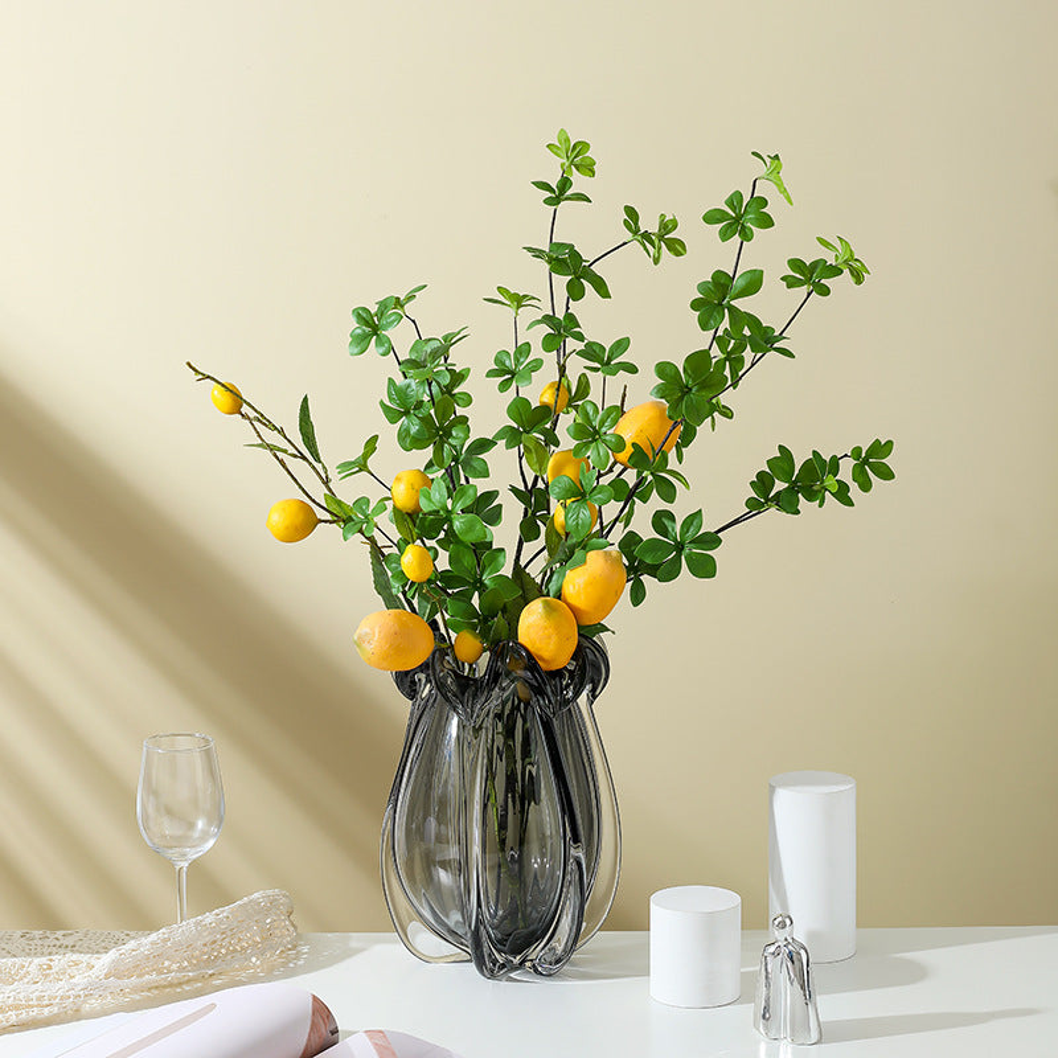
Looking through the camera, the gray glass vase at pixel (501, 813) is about 1.67 m away.
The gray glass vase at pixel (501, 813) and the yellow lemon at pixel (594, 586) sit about 0.22 m from each other.
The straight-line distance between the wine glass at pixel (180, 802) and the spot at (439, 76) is 0.93 m.
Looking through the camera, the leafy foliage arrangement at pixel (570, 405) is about 1.68 m away.
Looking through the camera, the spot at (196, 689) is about 2.26 m away.
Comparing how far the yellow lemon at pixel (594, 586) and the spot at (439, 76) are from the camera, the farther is the spot at (439, 76).
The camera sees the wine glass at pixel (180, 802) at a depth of 1.73 m.
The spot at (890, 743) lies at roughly 2.27 m from the camera.
